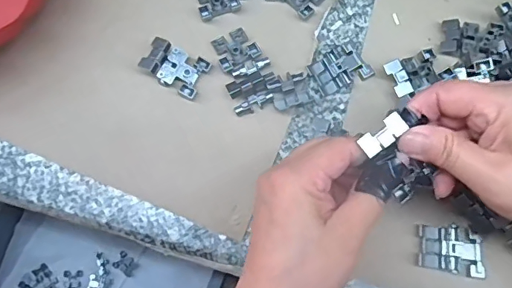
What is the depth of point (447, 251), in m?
0.310
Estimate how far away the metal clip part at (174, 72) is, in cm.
35.1
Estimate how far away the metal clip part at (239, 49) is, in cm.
36.2
